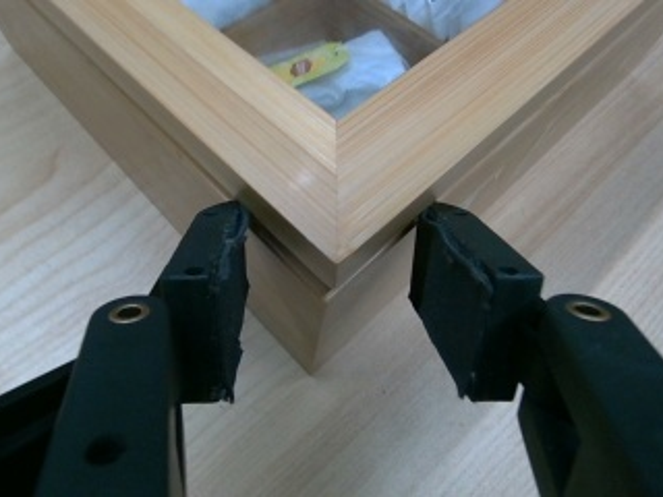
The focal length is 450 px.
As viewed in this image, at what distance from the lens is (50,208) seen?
7.12 inches

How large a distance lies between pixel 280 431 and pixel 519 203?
137mm

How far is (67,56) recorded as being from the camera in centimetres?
14.0

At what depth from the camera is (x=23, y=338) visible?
15.6 centimetres

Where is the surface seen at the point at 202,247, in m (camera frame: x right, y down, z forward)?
(-0.024, 0.000, 0.083)

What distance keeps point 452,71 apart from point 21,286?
0.550 feet

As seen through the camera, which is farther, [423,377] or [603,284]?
[603,284]

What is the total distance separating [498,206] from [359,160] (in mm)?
127

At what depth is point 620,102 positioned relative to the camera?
0.767 feet

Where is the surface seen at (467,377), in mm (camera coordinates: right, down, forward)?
(25, 24, 86)

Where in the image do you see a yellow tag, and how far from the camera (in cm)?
[311, 63], 12.9 cm

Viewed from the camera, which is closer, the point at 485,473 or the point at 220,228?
the point at 220,228

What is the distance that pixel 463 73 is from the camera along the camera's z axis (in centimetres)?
10.1

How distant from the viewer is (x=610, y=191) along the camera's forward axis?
20.8 centimetres

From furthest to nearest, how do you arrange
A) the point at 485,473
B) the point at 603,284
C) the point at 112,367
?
the point at 603,284 > the point at 485,473 > the point at 112,367

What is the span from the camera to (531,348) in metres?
0.079

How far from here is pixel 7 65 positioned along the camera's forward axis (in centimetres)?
21.6

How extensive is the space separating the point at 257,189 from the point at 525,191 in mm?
155
